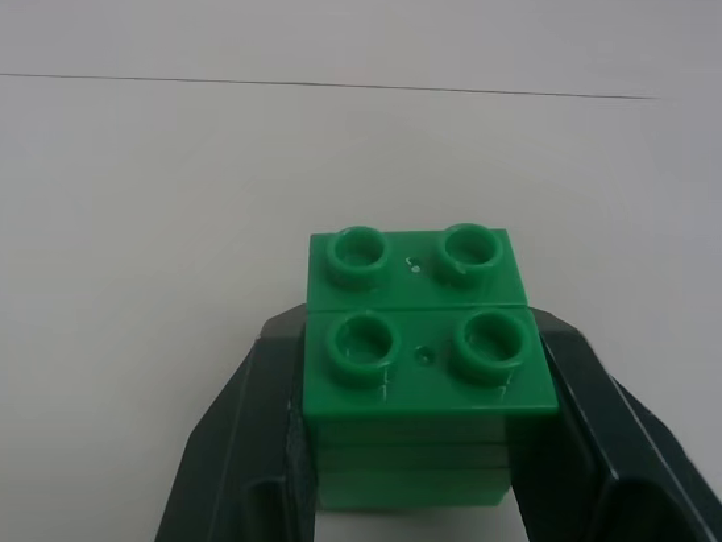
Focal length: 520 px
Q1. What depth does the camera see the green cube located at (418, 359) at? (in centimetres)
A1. 7.1

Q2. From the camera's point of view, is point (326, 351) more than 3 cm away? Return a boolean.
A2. true

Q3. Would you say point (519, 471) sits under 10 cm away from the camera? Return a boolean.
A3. true

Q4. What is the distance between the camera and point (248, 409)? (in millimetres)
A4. 62

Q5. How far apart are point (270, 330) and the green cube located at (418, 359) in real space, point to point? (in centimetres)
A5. 2.2

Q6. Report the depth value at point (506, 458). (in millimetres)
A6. 74

